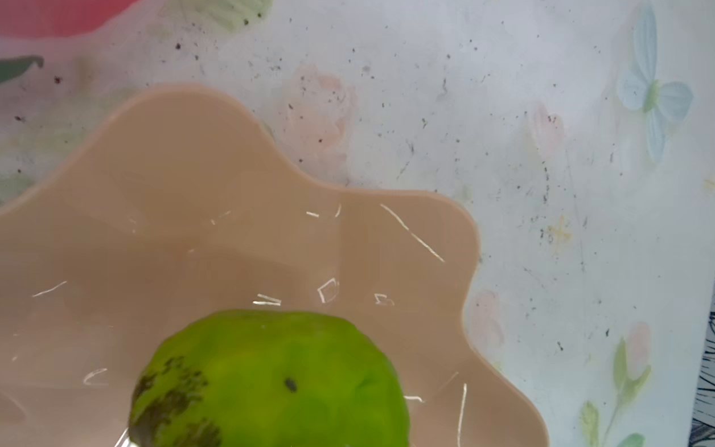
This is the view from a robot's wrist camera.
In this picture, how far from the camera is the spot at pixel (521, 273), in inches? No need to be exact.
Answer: approx. 11 in
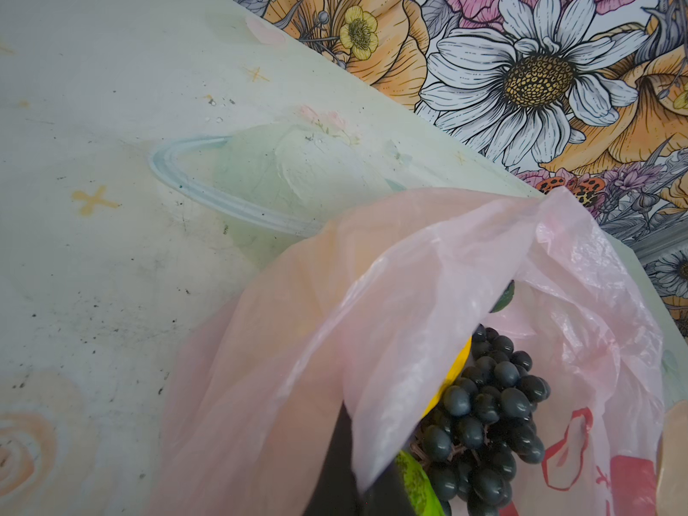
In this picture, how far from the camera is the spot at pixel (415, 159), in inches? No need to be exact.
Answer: approx. 16 in
